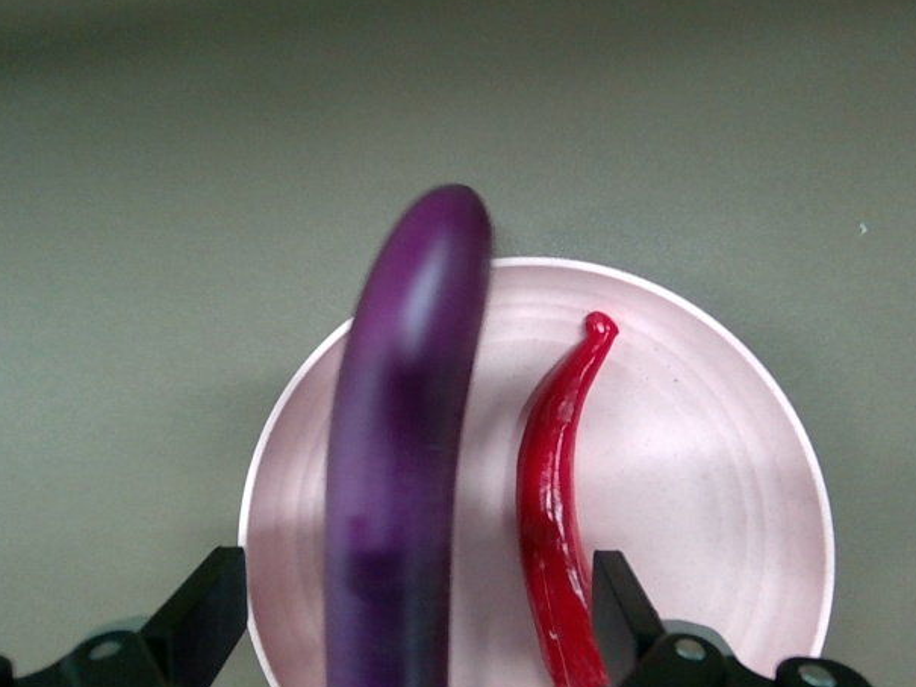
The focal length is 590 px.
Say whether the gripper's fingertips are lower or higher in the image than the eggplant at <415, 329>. lower
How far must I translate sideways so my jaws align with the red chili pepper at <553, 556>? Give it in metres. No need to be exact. right by 0.04 metres
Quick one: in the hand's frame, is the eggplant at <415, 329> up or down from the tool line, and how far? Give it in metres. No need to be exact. up by 0.06 metres
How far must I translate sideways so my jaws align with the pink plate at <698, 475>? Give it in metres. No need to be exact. right by 0.10 metres
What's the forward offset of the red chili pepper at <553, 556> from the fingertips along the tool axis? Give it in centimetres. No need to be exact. 4 centimetres
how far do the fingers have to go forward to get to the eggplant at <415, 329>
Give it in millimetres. 30 millimetres
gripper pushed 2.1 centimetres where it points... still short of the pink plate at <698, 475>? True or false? true
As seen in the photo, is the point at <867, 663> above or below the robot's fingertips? below
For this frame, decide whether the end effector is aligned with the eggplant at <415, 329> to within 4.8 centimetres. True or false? false
